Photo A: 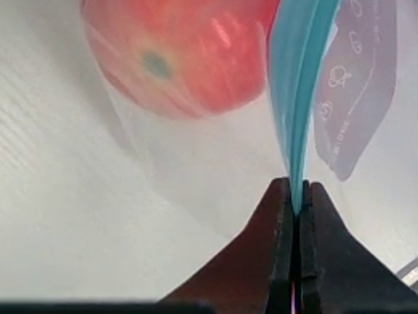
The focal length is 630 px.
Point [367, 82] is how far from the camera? Its depth is about 13.7in.
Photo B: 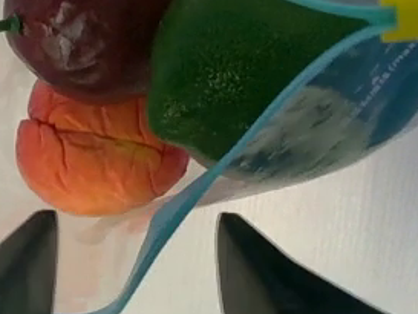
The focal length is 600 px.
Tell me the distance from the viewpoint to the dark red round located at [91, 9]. Close to 6.8in.
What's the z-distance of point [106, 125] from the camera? 8.5in.
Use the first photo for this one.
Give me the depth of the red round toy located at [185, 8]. Roughly 8.5in.
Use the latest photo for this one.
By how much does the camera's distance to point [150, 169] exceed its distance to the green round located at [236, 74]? Roughly 2.8in farther from the camera.
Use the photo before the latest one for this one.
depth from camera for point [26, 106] About 12.6in from the camera.
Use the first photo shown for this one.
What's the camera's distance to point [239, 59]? Roughly 8.9in from the viewpoint.
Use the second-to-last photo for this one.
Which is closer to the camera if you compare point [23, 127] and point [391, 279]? Going with point [391, 279].
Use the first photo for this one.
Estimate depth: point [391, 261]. Close to 16.2in.
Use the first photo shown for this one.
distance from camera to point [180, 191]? That's 14.0in.
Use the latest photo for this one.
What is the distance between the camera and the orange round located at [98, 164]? 8.6in.
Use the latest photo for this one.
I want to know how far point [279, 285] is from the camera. Its depth is about 3.9in.
